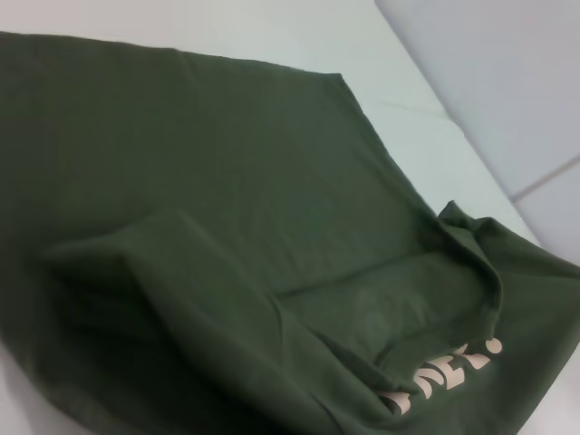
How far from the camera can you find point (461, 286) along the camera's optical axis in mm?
521

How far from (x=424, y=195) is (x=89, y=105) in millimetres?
423

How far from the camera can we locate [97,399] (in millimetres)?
259

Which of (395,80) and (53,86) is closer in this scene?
(53,86)

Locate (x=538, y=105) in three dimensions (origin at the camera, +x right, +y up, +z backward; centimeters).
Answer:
(38.3, 17.3, -83.8)

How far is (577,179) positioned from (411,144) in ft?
0.92

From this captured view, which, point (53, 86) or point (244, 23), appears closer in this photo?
point (53, 86)

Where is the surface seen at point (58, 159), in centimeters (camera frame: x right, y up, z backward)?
(-12.9, 3.5, -32.0)

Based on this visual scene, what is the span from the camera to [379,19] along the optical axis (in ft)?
3.07

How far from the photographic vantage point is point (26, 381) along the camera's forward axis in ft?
0.82

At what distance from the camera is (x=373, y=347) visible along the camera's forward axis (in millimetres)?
398

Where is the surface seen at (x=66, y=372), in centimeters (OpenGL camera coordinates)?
(-10.0, -7.1, -25.8)

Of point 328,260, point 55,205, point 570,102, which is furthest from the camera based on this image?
point 570,102

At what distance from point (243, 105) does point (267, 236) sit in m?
0.14

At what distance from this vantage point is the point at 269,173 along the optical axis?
446 millimetres

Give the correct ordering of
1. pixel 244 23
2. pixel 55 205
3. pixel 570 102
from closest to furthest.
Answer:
1. pixel 55 205
2. pixel 244 23
3. pixel 570 102

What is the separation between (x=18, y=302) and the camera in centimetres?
26.2

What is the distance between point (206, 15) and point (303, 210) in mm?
233

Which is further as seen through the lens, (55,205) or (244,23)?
(244,23)

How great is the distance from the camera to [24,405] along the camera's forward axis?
0.803ft

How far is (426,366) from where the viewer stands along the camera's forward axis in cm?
42.2

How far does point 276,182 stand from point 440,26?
1.993ft

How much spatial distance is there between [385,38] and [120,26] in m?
0.56
